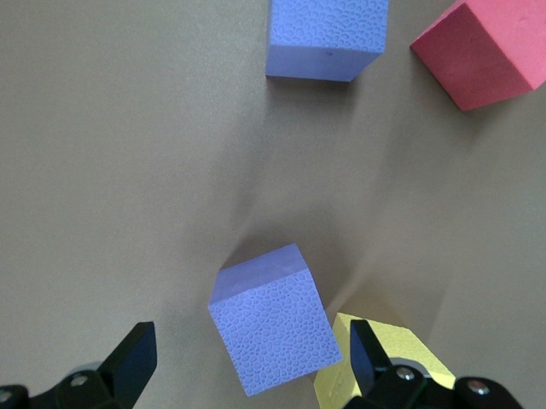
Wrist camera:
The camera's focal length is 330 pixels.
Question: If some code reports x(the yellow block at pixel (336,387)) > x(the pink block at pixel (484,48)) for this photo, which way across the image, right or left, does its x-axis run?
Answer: Left

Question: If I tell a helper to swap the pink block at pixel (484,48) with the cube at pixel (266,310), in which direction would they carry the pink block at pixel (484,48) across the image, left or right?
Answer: Left

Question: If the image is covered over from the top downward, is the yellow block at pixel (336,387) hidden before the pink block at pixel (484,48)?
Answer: No

